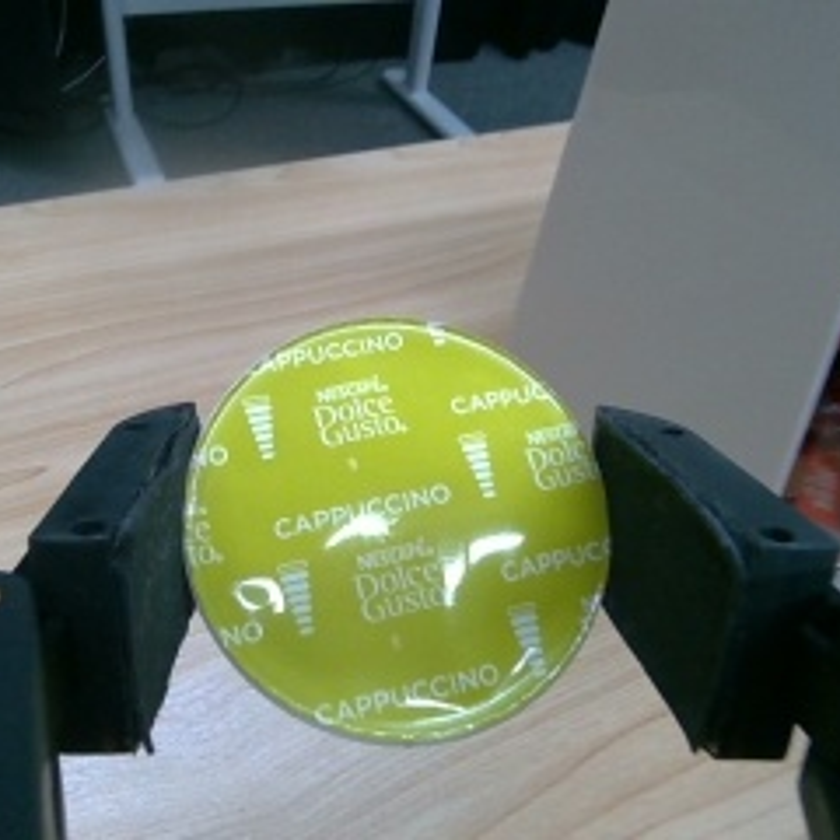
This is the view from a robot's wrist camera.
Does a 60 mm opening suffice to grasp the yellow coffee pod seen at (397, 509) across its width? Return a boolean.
True
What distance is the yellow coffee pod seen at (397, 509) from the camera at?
0.079 m from the camera.
